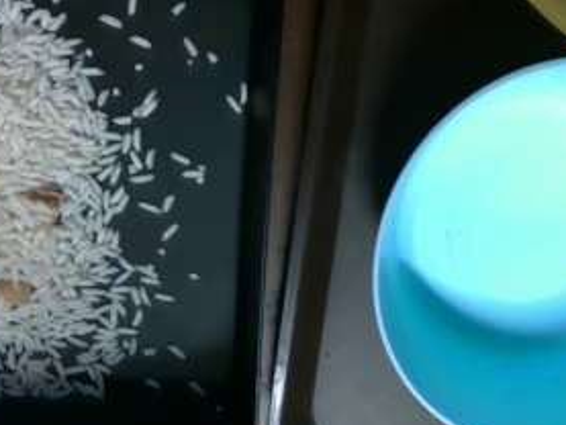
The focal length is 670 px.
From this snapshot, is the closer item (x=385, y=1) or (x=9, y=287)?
(x=385, y=1)

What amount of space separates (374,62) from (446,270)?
7.4cm

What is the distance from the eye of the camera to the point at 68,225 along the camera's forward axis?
224mm

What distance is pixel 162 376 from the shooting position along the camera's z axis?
238 millimetres

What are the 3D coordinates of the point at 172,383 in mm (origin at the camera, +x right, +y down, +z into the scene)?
(-36, 58, 239)

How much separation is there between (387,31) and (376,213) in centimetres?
5.9

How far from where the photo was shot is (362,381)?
0.783ft

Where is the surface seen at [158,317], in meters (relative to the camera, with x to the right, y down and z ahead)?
(-0.040, 0.035, 0.233)

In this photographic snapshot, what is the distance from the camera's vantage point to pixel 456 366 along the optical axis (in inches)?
8.42

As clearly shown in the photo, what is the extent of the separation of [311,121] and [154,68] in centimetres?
4.9

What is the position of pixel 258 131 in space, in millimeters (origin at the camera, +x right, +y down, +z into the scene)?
(-7, -25, 217)

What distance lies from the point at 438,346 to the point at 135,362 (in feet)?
0.333

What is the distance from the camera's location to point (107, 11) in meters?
0.210

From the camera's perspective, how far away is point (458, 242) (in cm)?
22.2

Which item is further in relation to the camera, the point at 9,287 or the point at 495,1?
the point at 9,287

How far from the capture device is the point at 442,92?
0.701 ft

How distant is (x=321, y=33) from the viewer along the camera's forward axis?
0.209 metres

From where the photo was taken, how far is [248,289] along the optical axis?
227 mm

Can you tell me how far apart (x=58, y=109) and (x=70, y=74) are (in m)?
0.011

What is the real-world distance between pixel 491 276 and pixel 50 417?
15.4 cm
